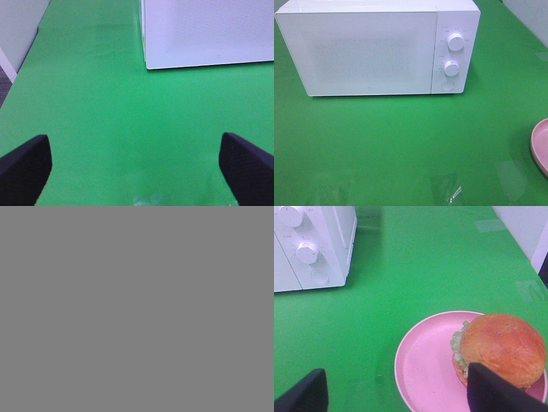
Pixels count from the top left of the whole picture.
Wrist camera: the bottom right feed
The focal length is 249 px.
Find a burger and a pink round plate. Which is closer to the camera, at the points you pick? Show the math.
Burger: at (501, 347), depth ≈ 28.8 cm
Pink round plate: at (426, 366), depth ≈ 39.3 cm
Comparison: 28.8 < 39.3
Closer to the camera: burger
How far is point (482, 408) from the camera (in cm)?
10.4
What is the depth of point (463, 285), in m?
0.51
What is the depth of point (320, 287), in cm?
51.8
